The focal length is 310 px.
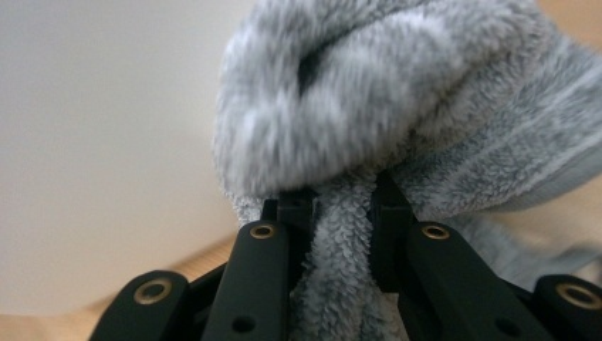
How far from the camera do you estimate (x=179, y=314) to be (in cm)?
5.6

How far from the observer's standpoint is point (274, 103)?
74 millimetres

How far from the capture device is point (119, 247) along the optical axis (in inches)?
7.19

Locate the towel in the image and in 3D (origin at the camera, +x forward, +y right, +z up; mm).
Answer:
(398,107), at (75, 24, 16)

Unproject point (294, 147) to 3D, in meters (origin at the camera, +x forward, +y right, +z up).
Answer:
(0.076, -0.001, 0.006)

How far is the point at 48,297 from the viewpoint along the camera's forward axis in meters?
0.177

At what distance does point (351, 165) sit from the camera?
8.4 cm

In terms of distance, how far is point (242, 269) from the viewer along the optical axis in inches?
2.41

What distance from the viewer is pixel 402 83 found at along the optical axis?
0.241ft

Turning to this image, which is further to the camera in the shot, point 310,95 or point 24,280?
point 24,280

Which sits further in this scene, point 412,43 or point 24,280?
point 24,280

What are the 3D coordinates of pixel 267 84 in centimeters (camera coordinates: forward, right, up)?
(7.3, -0.8, 2.1)

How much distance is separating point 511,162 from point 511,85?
23 millimetres

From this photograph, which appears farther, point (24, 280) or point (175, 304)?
point (24, 280)

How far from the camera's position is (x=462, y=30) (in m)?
0.073

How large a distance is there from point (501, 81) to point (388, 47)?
3.5 centimetres

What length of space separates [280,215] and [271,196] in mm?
13

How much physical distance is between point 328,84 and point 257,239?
1.60 inches
